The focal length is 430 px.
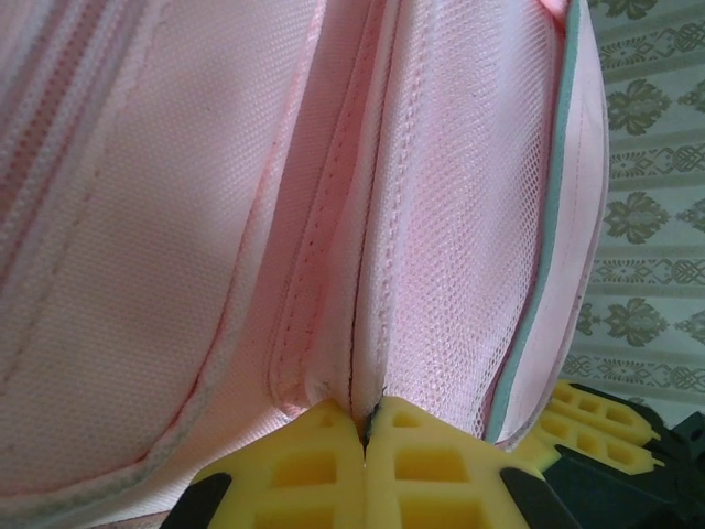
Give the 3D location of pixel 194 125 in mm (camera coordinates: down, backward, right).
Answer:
(-25, -77, -29)

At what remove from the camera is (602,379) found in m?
0.596

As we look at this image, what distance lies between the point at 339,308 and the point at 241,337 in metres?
0.025

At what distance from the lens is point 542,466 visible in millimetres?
158

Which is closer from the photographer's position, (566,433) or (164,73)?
(164,73)

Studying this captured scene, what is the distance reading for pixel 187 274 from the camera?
0.081m

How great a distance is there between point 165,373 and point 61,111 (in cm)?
4.8

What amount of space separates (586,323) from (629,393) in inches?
4.24

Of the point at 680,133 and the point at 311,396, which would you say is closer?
the point at 311,396

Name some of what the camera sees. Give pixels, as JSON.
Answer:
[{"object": "mesh panel", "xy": [463, 220]}]

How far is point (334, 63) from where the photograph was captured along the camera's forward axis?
0.093 m

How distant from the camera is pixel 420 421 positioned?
3.16 inches

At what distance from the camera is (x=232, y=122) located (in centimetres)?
8.2

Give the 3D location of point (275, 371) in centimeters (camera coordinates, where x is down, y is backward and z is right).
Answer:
(2.5, -9.9, -1.9)

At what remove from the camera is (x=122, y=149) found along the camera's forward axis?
0.228 ft

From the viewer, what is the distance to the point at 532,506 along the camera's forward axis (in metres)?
0.055

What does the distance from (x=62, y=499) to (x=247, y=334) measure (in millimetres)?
42

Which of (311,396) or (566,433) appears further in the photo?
(566,433)
